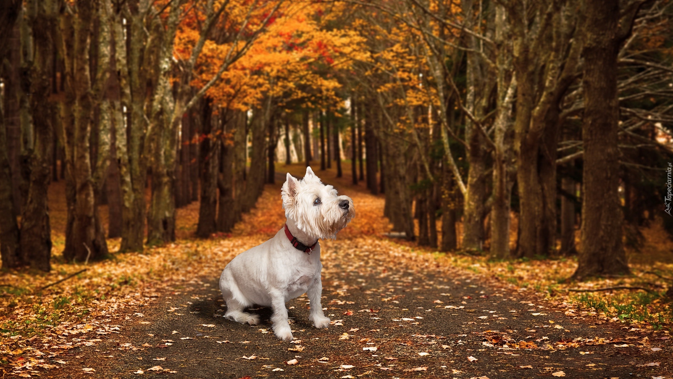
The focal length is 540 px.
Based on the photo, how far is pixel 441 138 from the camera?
2170 centimetres

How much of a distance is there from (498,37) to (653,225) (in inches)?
1036

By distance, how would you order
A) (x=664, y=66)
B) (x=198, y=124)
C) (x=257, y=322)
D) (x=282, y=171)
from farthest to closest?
(x=282, y=171) > (x=198, y=124) > (x=664, y=66) > (x=257, y=322)

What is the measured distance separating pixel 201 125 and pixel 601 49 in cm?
1718

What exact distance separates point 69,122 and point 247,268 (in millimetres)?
9129

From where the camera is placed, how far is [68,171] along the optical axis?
13.4 metres

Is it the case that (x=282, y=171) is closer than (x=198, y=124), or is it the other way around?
(x=198, y=124)

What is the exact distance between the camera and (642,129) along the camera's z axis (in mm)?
22078

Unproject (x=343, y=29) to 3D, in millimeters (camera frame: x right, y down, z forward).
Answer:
(348, -7520, 25188)

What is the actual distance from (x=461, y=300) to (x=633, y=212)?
15.4m

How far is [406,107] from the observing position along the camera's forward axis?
70.6 feet

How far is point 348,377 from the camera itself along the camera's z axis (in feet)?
15.5

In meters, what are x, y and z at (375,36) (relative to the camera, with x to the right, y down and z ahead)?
(1.70, -6.70, 23.41)

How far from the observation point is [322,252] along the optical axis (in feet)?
59.6

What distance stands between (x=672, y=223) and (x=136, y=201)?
1953 centimetres

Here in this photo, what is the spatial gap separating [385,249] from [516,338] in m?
13.1

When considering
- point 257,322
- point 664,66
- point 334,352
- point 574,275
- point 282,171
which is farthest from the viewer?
point 282,171

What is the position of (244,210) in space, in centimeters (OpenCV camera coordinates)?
(-540, 121, 3158)

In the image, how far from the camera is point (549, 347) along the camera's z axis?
5.58 metres

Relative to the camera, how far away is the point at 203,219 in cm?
2262

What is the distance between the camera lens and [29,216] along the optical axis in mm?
11570

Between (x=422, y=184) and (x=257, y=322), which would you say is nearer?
(x=257, y=322)

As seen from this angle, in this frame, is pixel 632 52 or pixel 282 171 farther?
pixel 282 171
